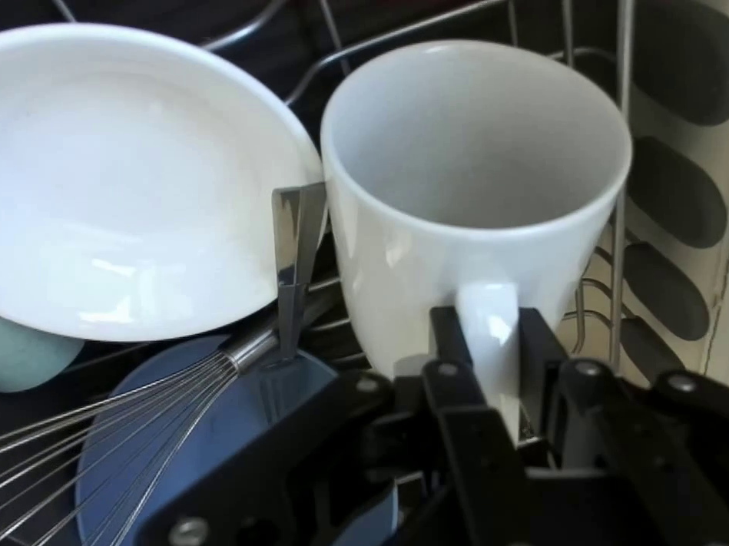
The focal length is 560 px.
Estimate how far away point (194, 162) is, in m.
0.208
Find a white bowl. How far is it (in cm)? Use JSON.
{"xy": [97, 150], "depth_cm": 19.7}
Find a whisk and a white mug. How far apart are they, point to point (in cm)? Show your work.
Whisk: pixel (11, 500), depth ≈ 25.2 cm
White mug: pixel (476, 140), depth ≈ 21.1 cm
Gap across the image ≈ 25.1 cm
Depth gap = 25.2 − 21.1 = 4.1 cm
Straight-line distance = √(gap across the image² + depth gap²) = √(25.1² + 4.1²) = 25.4 cm
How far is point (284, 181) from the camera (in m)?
0.207
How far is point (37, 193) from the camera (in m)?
0.196
